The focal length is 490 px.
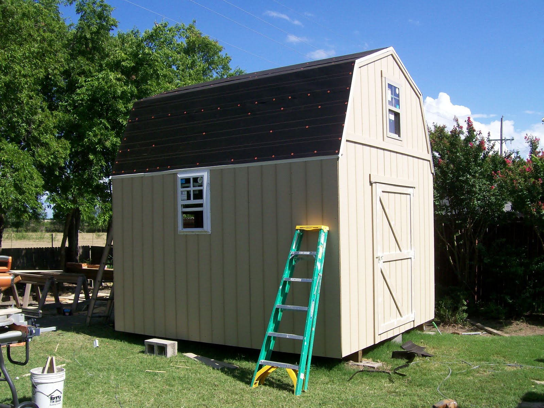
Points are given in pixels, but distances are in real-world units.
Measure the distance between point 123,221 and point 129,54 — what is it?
7.08 metres

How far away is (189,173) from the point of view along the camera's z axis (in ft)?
24.8

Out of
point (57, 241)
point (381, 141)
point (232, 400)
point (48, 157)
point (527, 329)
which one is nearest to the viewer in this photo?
point (232, 400)

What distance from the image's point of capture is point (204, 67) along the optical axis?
22.3 m

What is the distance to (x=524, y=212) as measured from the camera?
9.33 m

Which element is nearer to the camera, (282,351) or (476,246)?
(282,351)

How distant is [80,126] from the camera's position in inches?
513

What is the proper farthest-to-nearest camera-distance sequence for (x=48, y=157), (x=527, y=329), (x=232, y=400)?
(x=48, y=157)
(x=527, y=329)
(x=232, y=400)

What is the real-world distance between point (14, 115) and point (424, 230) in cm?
967

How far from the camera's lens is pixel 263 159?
6832mm

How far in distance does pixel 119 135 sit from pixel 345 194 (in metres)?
8.53

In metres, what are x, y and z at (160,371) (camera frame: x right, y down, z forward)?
(-1.43, 2.14, 6.32)

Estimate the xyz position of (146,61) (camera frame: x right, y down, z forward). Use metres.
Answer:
(-3.50, -3.98, 13.73)

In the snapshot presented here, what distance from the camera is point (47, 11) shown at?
1563cm

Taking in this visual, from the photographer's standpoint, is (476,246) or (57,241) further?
(57,241)

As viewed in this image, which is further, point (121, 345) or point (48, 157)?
point (48, 157)

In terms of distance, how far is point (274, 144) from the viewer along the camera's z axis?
268 inches

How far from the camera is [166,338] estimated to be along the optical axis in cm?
784

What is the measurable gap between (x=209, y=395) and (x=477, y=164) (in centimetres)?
751

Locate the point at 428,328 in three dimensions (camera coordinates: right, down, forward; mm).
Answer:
(2913, 2314, 9148)

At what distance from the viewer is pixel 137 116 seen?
8789mm

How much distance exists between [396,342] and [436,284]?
3596mm

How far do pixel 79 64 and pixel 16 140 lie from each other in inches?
138
